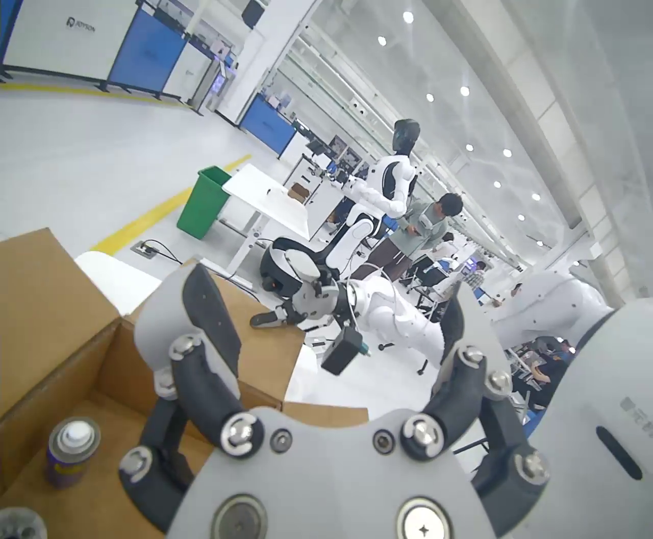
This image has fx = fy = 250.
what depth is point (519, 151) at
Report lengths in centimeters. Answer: 794.5 cm, roughly.
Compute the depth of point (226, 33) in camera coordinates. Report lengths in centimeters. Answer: 608.8 cm.
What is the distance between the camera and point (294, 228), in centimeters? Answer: Estimated at 157.6 cm.
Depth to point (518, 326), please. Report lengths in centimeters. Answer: The depth is 47.1 cm.
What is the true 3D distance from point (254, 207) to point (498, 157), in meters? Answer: Roughly 9.798 m in a straight line.
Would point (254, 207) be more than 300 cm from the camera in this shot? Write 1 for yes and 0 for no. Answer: 0
